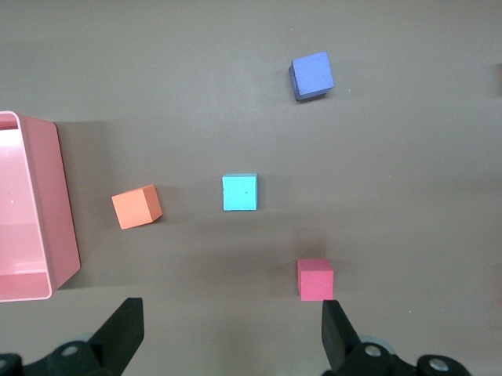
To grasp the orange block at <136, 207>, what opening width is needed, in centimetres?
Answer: 8.0 centimetres wide.
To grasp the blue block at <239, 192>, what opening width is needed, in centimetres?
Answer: 6.0 centimetres wide.
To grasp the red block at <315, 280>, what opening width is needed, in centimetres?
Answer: 6.5 centimetres wide.
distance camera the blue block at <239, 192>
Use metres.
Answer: It's roughly 0.529 metres from the lens.
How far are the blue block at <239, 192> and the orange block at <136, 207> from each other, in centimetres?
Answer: Estimated: 18.6 centimetres.
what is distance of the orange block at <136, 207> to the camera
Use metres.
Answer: It's roughly 0.538 metres from the lens.
